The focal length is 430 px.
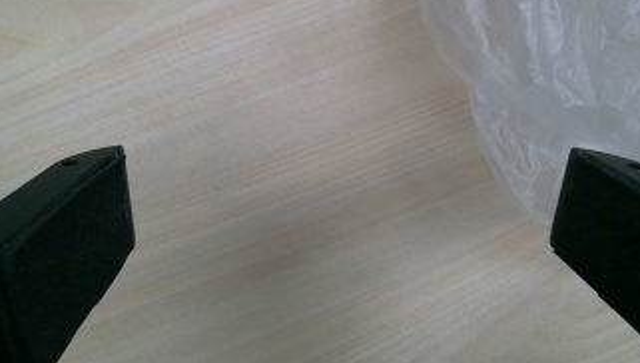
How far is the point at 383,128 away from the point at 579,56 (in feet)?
0.270

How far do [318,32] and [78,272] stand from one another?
123 millimetres

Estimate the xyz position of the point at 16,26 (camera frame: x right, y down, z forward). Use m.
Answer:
(-0.112, -0.057, 0.154)

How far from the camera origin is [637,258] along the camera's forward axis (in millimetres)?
75

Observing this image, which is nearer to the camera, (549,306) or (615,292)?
(615,292)

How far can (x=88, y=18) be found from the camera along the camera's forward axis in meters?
0.157

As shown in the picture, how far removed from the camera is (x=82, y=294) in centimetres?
7.8

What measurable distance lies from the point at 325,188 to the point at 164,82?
71 millimetres

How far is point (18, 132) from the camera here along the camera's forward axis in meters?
0.149

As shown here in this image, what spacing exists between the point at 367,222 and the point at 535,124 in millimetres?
73

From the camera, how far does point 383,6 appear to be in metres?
0.170

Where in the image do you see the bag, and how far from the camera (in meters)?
(585, 50), 0.168 meters

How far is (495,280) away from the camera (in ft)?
0.516

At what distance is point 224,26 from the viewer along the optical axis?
162mm

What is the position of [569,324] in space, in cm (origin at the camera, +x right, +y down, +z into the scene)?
(8.9, 5.1, 15.8)

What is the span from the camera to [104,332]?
0.467 feet

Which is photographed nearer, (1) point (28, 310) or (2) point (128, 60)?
(1) point (28, 310)
